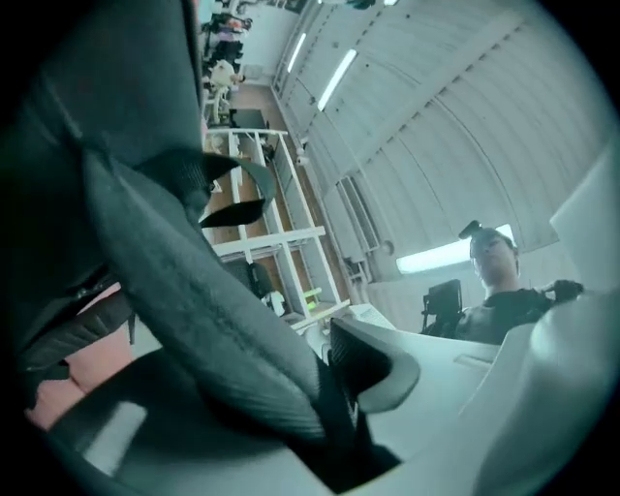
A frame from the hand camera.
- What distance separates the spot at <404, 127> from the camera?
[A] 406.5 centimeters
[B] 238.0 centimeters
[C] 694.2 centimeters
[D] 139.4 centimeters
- D
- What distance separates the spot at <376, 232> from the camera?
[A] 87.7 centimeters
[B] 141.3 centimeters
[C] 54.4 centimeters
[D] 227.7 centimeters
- D
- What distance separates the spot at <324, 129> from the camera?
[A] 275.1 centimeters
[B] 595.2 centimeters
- A
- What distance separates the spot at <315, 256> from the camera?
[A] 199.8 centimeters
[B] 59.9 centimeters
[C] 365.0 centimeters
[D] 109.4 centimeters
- A
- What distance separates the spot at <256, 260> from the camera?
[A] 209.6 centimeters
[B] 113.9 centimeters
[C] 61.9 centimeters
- A
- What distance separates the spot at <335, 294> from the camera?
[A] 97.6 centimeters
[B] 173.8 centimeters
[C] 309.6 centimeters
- B
